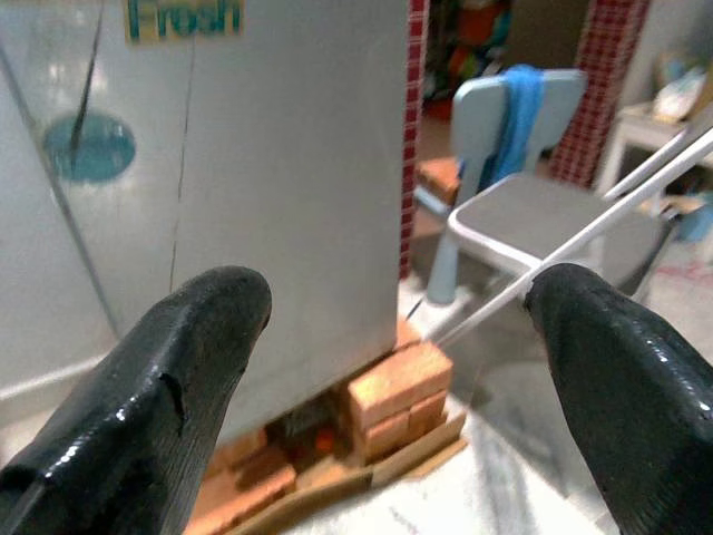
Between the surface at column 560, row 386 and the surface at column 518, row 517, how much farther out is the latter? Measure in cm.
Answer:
71.5cm.
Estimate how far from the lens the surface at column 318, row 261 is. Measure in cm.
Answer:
64.1cm.
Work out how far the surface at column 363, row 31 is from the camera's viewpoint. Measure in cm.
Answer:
52.5cm.
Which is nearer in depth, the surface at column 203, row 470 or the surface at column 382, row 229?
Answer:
The surface at column 203, row 470.
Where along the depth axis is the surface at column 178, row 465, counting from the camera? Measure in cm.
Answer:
6.5cm.
